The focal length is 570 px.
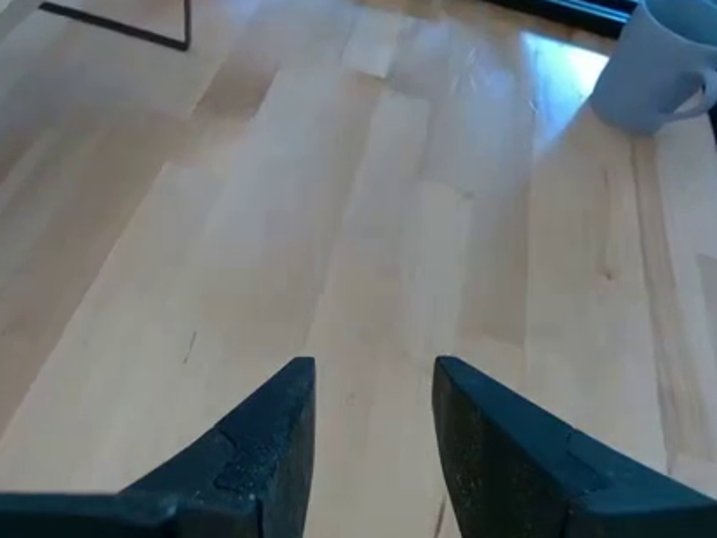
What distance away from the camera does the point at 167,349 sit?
333mm

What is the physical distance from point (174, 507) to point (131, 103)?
46.9 centimetres

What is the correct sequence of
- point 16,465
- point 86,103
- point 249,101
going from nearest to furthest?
point 16,465 < point 86,103 < point 249,101

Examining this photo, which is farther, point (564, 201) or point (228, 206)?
point (564, 201)

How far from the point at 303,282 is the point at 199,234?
0.081m

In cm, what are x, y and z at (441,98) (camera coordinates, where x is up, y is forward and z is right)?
(15.7, 52.9, 7.5)

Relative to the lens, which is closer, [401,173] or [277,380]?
[277,380]

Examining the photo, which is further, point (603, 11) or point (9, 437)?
point (603, 11)

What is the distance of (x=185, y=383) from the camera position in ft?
1.062

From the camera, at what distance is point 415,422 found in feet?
1.121

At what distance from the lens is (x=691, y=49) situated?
0.477m

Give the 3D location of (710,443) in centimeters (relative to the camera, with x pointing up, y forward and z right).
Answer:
(-11.4, 37.9, 23.0)

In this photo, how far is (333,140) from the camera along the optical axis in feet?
1.532

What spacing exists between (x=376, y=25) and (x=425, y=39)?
5.2 centimetres

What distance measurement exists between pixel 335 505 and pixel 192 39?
419 mm

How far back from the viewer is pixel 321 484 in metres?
0.309

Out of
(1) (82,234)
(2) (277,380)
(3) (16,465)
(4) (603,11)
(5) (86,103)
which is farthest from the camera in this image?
(4) (603,11)

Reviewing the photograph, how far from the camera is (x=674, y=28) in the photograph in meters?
0.537

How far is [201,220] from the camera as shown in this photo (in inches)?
15.48

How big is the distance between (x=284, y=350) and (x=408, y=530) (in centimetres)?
12.5

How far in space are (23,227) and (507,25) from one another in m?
0.525

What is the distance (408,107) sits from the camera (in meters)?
0.512

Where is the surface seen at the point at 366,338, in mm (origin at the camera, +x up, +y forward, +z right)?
(-45, 367, 4)
